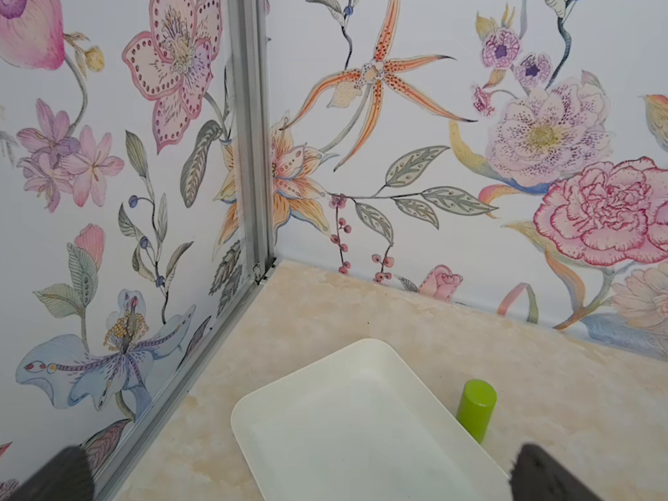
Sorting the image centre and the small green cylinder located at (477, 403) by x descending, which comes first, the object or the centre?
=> The object.
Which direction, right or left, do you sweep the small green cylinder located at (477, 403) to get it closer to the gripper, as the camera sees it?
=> Left.
